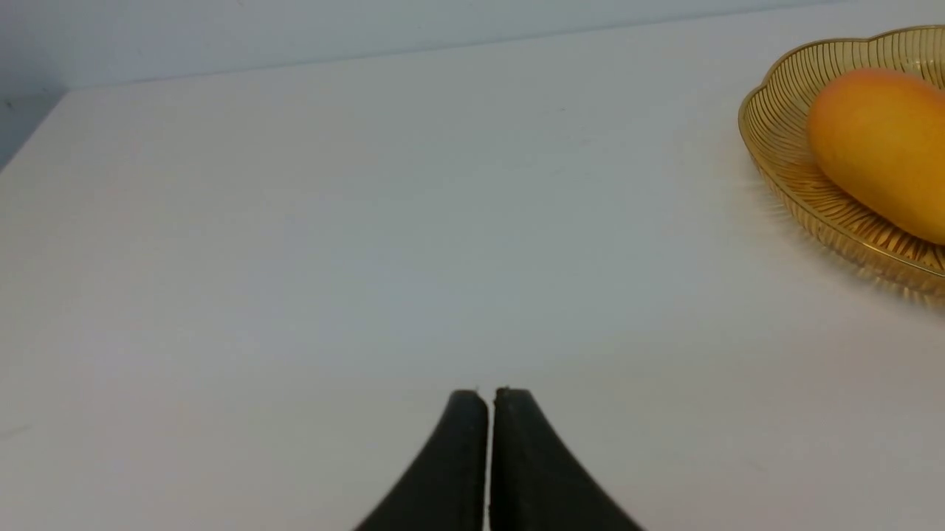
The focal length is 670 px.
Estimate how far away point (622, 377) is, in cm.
29.1
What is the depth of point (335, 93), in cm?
53.5
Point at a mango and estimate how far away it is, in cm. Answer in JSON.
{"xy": [887, 147], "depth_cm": 31.2}
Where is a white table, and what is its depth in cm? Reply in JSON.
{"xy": [294, 259], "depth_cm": 37.6}
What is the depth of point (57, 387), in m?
0.318
